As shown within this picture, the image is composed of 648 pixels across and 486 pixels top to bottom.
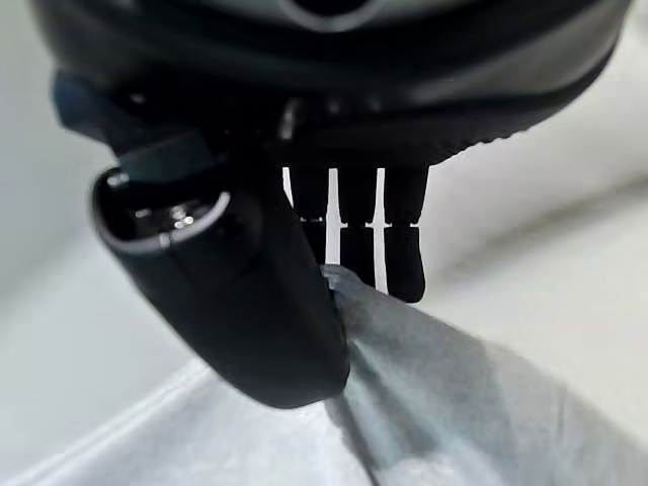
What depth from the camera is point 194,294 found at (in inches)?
2.61

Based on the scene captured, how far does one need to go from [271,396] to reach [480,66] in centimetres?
9.8

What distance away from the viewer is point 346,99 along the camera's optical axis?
0.060 meters

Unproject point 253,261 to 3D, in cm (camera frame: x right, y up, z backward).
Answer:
(-1.5, -0.2, -6.5)

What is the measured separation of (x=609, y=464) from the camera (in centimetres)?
19.5

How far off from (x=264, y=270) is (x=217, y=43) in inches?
1.65

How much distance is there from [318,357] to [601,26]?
0.112 meters

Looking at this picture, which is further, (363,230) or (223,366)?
(363,230)

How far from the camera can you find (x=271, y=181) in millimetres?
65

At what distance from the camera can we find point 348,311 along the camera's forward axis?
13.1cm

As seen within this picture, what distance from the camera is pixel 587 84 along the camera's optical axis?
9.3 centimetres

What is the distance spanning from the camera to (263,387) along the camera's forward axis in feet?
0.291

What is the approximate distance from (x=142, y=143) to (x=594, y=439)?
313 millimetres

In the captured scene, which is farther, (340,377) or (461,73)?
(340,377)

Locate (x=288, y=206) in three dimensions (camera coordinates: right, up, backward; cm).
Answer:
(-0.8, 1.1, -7.0)

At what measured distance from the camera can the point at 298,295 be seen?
0.244ft

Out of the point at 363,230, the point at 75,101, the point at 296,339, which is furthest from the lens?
the point at 363,230
